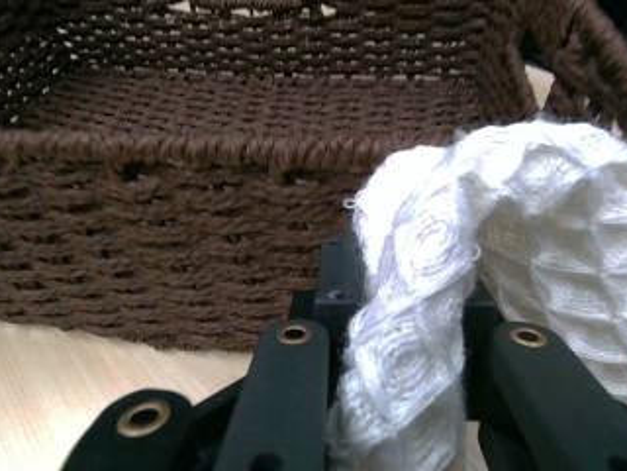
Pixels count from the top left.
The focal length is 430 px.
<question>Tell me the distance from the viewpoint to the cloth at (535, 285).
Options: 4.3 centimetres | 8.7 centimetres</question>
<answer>8.7 centimetres</answer>
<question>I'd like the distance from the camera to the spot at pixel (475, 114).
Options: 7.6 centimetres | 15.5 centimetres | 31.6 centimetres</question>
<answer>31.6 centimetres</answer>
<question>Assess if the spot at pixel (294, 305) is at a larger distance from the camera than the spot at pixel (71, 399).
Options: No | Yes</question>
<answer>No</answer>
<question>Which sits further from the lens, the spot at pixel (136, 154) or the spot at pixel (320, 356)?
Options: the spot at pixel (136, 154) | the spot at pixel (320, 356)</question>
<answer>the spot at pixel (136, 154)</answer>
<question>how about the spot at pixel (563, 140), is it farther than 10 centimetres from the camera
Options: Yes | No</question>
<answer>No</answer>
